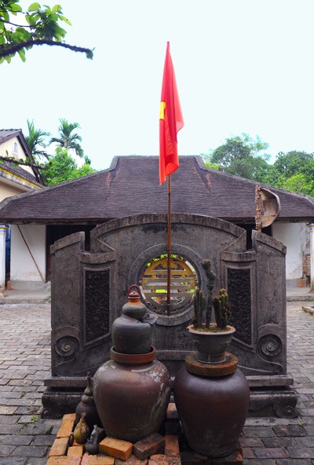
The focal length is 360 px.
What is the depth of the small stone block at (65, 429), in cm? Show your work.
Edges: (56, 437), (74, 421)
Real span ≈ 20.4 cm
Span in the image = √((74 - 56)² + (437 - 421)²) = 24 px
Depth = focal length × real span / span in the image = 360 × 20.4 / 24 = 306.0 cm
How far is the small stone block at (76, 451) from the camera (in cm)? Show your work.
Edges: (67, 451), (83, 451)
Real span ≈ 12.3 cm
Span in the image = 83 - 67 = 16 px
Depth = focal length × real span / span in the image = 360 × 12.3 / 16 = 276.8 cm
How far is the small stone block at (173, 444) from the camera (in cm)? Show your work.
Edges: (171, 435), (171, 456)
Real span ≈ 16.5 cm
Span in the image = 456 - 435 = 21 px
Depth = focal length × real span / span in the image = 360 × 16.5 / 21 = 282.9 cm
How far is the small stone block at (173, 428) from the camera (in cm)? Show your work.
Edges: (164, 428), (181, 428)
Real span ≈ 14.6 cm
Span in the image = 181 - 164 = 17 px
Depth = focal length × real span / span in the image = 360 × 14.6 / 17 = 309.2 cm
